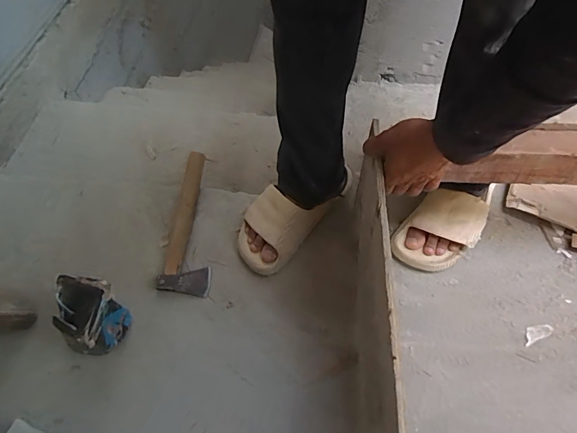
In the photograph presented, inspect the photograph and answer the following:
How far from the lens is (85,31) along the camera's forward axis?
1.301 m

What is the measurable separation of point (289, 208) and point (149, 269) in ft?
0.994

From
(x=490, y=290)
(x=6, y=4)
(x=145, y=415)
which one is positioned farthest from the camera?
(x=6, y=4)

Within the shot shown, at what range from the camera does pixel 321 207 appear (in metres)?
0.764

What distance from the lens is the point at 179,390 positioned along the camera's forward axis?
63.7cm

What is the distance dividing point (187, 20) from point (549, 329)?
2154mm

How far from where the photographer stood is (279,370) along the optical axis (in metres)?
0.648

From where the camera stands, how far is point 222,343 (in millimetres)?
674

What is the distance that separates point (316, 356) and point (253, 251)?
0.223 metres

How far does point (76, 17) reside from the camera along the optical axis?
124.0cm

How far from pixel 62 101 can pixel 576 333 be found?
4.809 feet

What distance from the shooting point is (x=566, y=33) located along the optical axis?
267mm

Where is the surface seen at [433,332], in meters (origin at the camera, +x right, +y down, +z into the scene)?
(0.250, 0.200, 0.664)

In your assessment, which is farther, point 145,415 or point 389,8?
point 389,8

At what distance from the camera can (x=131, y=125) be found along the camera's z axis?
1273 millimetres

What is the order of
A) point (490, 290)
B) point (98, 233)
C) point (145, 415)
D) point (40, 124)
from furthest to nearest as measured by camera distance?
1. point (40, 124)
2. point (98, 233)
3. point (490, 290)
4. point (145, 415)

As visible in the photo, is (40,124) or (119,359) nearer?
(119,359)

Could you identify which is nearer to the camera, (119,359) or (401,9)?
(119,359)

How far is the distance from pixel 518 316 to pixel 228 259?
1.739ft

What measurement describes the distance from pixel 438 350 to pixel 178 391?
441 mm

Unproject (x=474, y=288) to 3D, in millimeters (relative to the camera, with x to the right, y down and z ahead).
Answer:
(335, 130, 692)

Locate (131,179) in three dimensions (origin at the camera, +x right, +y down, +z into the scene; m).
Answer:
(-0.376, -0.089, 0.912)

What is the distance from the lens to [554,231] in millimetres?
733
